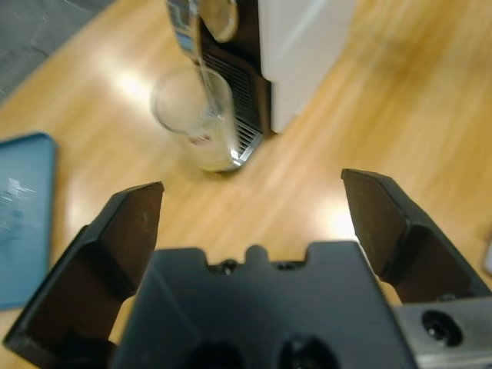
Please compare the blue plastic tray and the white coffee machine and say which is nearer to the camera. white coffee machine
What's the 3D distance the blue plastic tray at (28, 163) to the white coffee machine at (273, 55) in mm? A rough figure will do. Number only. 373
